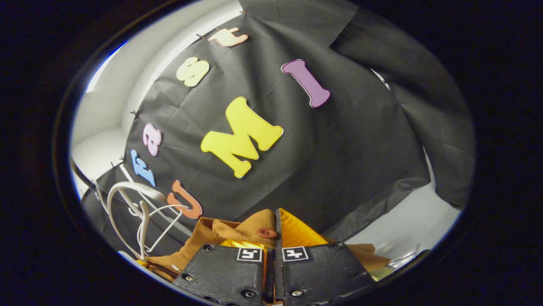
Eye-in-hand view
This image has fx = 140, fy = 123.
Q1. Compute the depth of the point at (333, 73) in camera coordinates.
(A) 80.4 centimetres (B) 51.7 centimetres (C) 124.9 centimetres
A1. (B)

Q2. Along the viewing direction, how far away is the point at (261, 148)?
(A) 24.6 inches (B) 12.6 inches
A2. (A)

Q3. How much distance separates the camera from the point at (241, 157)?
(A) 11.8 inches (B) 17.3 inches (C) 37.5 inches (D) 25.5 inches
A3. (D)

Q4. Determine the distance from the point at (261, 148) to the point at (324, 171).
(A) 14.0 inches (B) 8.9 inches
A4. (A)

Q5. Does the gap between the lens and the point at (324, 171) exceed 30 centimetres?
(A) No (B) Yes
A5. (B)

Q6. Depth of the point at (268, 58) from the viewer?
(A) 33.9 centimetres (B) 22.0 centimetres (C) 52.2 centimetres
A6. (C)

